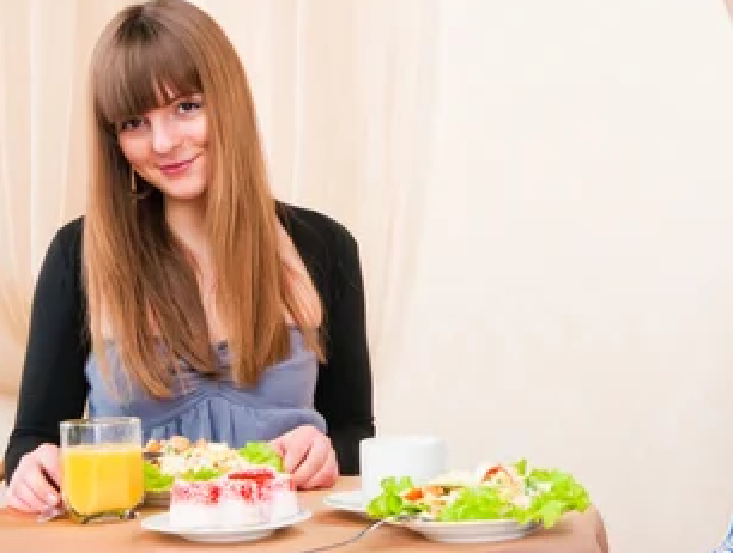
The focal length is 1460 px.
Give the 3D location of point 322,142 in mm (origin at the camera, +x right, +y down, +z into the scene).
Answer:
(-107, -327, 3571)

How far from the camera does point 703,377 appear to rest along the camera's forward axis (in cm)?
315

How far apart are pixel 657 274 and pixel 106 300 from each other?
1.37 meters

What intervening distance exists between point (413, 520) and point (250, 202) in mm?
1002

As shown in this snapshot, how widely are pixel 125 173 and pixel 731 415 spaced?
55.2 inches

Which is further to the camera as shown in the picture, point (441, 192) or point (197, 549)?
point (441, 192)

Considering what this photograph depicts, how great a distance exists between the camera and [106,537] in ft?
5.52

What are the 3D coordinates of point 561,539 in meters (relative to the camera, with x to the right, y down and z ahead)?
(0.22, 0.30, 1.66)

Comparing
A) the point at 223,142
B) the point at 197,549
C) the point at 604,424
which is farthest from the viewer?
the point at 604,424

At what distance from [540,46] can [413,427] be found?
0.97 meters

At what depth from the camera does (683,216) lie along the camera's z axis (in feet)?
10.4

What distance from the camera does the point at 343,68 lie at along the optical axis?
11.7 feet

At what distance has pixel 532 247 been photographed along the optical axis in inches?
135

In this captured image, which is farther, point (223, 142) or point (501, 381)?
point (501, 381)

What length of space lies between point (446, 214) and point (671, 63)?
685 millimetres

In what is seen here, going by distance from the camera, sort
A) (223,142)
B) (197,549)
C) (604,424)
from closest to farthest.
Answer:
1. (197,549)
2. (223,142)
3. (604,424)

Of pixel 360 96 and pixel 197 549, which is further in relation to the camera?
pixel 360 96

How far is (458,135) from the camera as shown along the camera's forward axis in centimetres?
351

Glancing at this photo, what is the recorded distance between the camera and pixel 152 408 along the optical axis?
234cm

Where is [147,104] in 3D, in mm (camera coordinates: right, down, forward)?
(-358, -283, 2426)

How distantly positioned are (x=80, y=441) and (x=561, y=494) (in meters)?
0.59

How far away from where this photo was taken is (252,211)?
249 cm

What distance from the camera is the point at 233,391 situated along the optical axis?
2.35 meters
